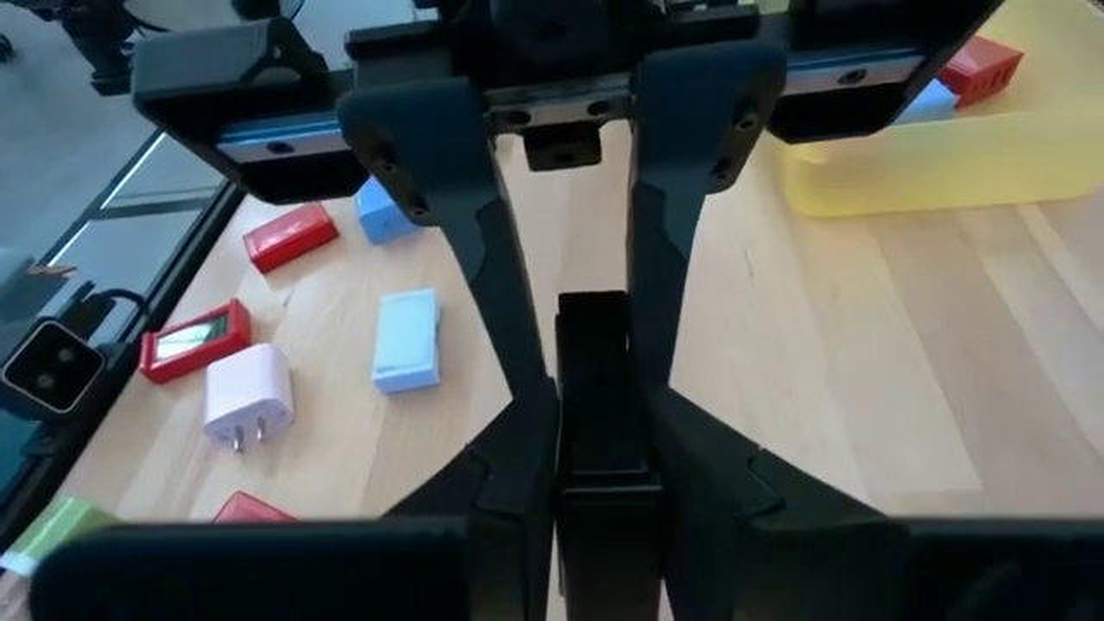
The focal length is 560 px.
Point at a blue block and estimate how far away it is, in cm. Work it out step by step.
Pixel: (404, 364)
Edge pixels: (376, 340), (435, 340)
Size in the image = 435 - 376 = 59 px
True size ≈ 3.5 cm
Depth = focal length × true size / size in the image = 560 × 3.5 / 59 = 33.2 cm
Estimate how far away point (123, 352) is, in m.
0.369
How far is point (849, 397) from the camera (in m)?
0.271
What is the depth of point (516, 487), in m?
0.065
